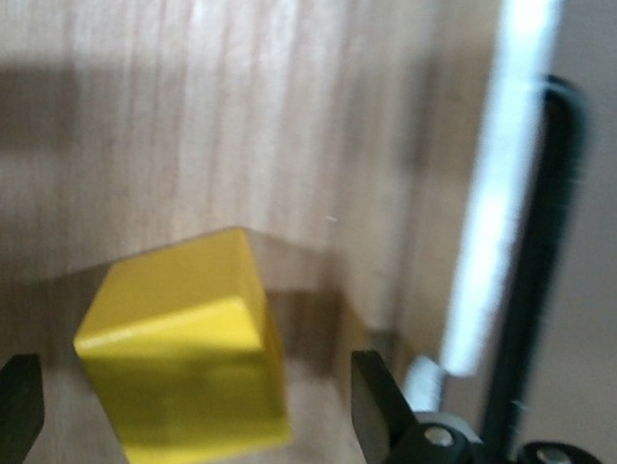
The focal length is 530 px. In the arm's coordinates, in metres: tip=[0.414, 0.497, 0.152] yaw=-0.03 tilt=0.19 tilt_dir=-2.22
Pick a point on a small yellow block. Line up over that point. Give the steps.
Small yellow block: at (178, 350)
Where the gripper would land: (197, 361)
Error right in the image ≈ -0.001 m
Error up in the image ≈ 0.016 m
Image right, in the arm's axes = (cos(yaw), sin(yaw)) = (cos(-0.03), sin(-0.03)) = (1.000, -0.030)
Image up, in the arm's axes = (-sin(yaw), cos(yaw)) = (0.030, 1.000)
Move = error right × image right + error up × image up = -0.001 × (1.000, -0.030) + 0.016 × (0.030, 1.000) = (-0.001, 0.016) m
New position = tip + move = (0.414, 0.497) + (-0.001, 0.016) = (0.413, 0.513) m
Length of the move = √((-0.001)² + 0.016²) = 0.016 m
Lined up before the move (within 0.02 m)? 0.016 < 0.02, so yes
